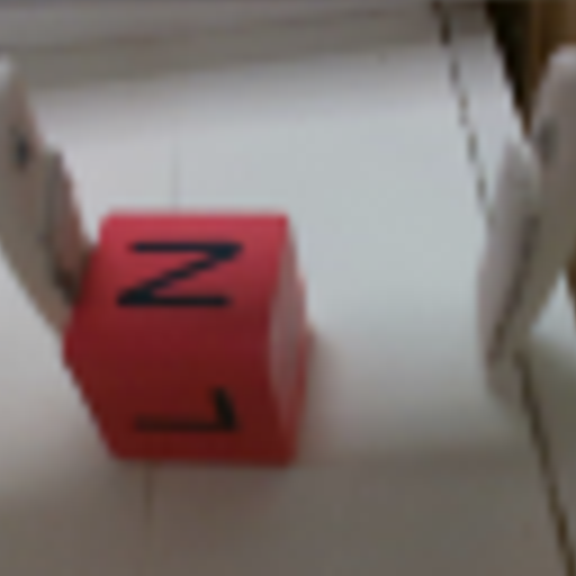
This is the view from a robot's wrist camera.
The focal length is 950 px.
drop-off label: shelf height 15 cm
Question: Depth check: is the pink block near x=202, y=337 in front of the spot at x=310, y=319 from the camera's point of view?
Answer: yep

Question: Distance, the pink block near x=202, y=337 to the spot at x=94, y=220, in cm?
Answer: 8.7

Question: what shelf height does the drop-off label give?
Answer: the label gives a shelf height of 15 cm.

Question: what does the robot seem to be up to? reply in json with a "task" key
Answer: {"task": "seems to be picking up or letting go of an object between the open gripper fingers"}

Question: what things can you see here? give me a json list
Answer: ["red block with black markings", "left gripper finger", "right gripper finger", "white surface"]

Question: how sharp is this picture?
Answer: pretty blurry and low-res

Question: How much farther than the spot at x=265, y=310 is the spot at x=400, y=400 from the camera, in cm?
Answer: 2.5

